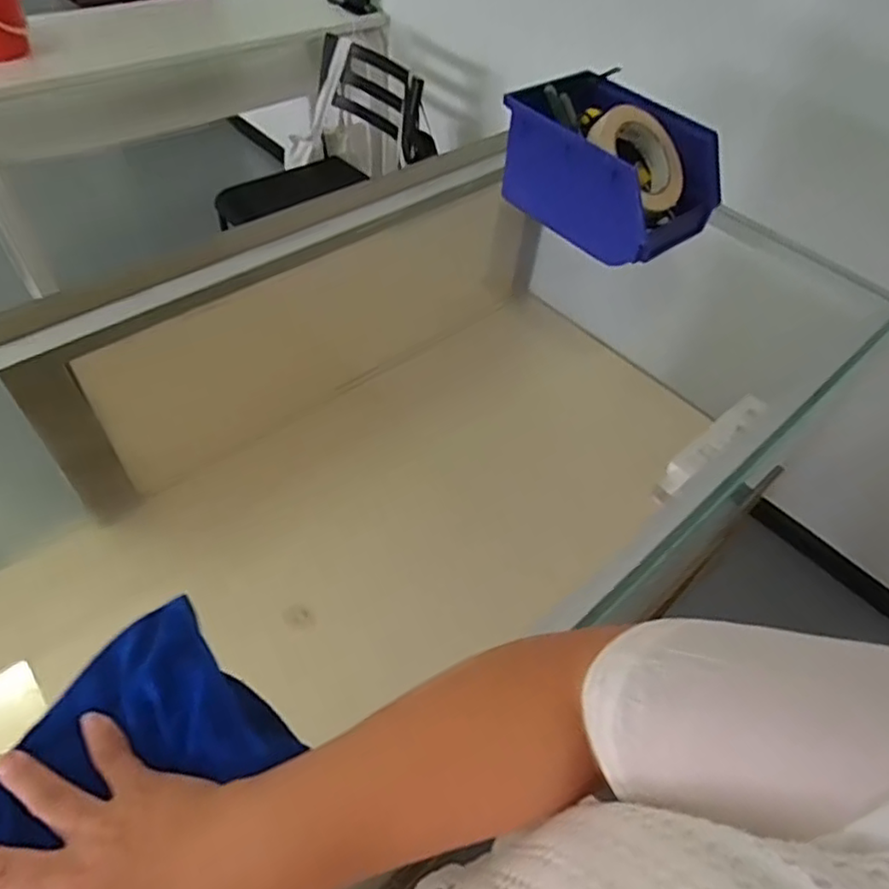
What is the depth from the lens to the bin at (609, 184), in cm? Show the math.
Edge pixels: (504, 168), (720, 168)
True size across the line of sight ≈ 23.5 cm
Size in pixels = 720 - 504 = 216 px
Focal length ≈ 630 px
Depth = focal length · true size / size in pixels = 630 · 23.5 / 216 = 68.5 cm
